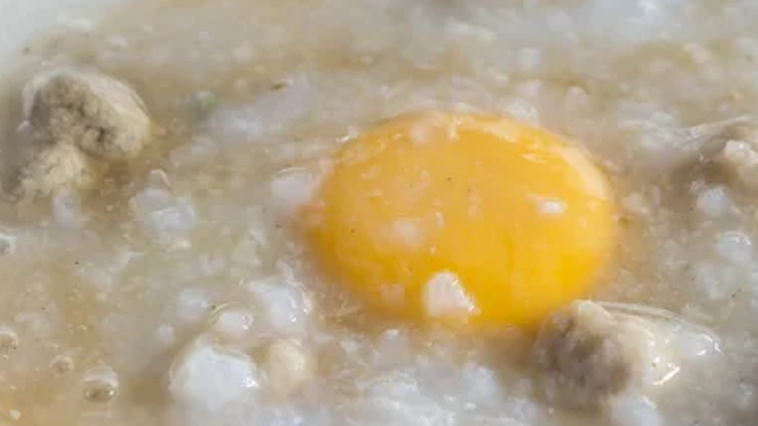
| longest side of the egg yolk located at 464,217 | 3.8 cm. |
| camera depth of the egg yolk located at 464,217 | 24.8 cm. |
